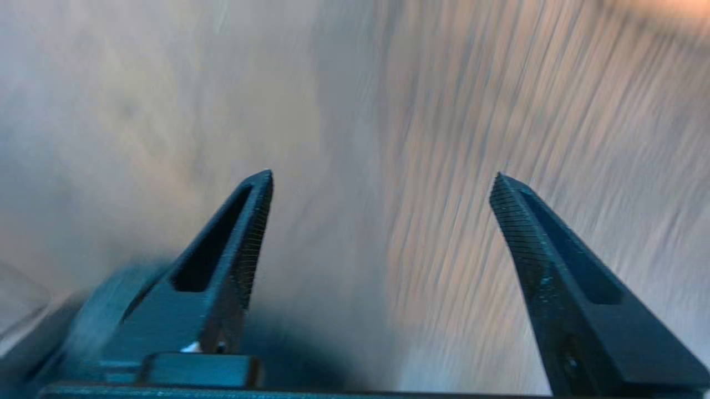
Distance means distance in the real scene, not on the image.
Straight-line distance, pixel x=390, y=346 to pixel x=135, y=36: 0.365 m.
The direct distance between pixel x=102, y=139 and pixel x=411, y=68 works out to 0.257 m.
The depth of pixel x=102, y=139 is 0.287 m.
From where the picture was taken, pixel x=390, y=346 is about 0.402 m away.
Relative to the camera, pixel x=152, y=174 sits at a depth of 0.301 m.
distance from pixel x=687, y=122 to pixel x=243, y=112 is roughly 0.228 m
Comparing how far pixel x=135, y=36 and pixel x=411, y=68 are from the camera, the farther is pixel x=135, y=36.
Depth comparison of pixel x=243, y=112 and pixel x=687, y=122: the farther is pixel x=243, y=112.
